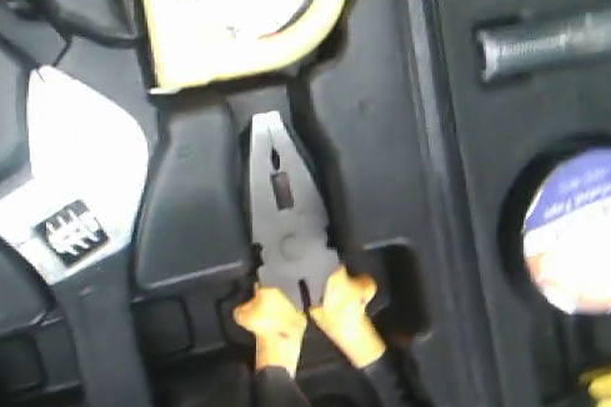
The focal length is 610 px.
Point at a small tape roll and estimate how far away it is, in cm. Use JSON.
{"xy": [582, 230], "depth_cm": 20.0}
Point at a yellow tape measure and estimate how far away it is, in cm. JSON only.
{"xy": [236, 20], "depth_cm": 16.6}
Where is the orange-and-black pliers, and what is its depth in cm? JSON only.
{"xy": [283, 232], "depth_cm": 19.2}
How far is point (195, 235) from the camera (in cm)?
18.1
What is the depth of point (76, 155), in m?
0.173
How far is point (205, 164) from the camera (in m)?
0.178
